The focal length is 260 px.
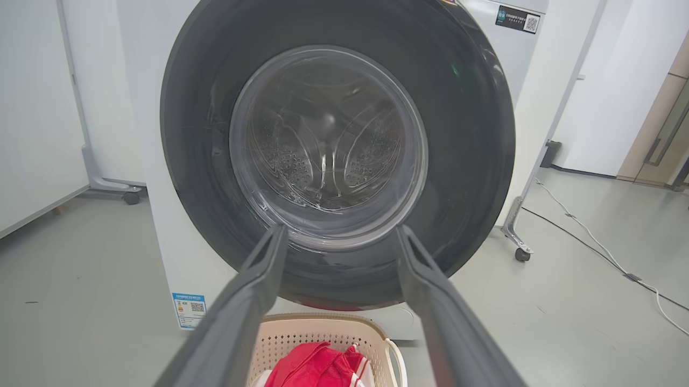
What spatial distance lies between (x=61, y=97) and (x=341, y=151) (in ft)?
2.81

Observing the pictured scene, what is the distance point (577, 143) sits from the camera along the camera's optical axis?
8.267ft

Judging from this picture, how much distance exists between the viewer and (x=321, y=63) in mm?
361

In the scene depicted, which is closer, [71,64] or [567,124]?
[71,64]

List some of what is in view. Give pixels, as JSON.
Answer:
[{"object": "floor cable", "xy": [591, 237]}]

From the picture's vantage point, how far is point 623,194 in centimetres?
212.1

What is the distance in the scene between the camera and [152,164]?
405 millimetres

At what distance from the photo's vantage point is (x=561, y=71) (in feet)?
2.76

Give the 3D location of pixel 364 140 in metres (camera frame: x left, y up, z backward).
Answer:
(-0.033, 0.079, -0.432)

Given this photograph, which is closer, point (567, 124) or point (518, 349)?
point (518, 349)

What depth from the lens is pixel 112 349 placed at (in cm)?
51.5

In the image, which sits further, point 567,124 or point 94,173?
point 567,124

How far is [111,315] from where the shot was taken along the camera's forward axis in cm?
58.3

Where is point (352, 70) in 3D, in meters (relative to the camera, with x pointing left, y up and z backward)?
(-0.012, 0.159, -0.354)

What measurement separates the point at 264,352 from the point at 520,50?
634 millimetres

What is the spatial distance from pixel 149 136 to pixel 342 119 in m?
0.29

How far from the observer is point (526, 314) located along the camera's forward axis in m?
0.75

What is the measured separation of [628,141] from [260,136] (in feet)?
11.65
